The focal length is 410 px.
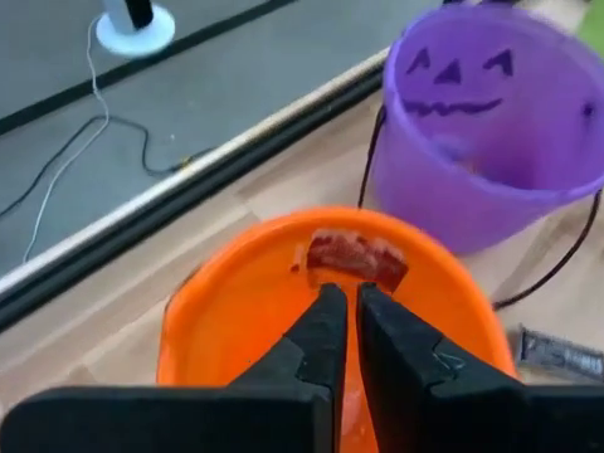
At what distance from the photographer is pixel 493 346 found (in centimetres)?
19.6

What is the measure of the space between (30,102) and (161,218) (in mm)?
1473

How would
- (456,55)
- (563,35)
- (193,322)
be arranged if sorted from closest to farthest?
(193,322)
(563,35)
(456,55)

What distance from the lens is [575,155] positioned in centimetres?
30.8

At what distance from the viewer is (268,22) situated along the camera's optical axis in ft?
5.730

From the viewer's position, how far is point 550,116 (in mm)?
340

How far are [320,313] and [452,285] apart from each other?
0.489 feet

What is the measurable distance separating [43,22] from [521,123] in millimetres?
1940

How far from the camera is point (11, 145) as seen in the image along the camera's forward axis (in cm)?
139.2

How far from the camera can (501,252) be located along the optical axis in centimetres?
37.0

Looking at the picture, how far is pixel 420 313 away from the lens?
0.243 m

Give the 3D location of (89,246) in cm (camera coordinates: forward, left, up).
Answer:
(33.6, 17.3, -1.6)

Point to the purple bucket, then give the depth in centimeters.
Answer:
(500, 137), 38.7 centimeters

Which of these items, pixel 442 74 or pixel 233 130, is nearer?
pixel 442 74

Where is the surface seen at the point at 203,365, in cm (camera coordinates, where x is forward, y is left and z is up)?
(21.0, 5.1, -7.2)

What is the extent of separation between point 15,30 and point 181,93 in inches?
29.25

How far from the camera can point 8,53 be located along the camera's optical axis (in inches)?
62.12

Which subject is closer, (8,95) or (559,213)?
(559,213)
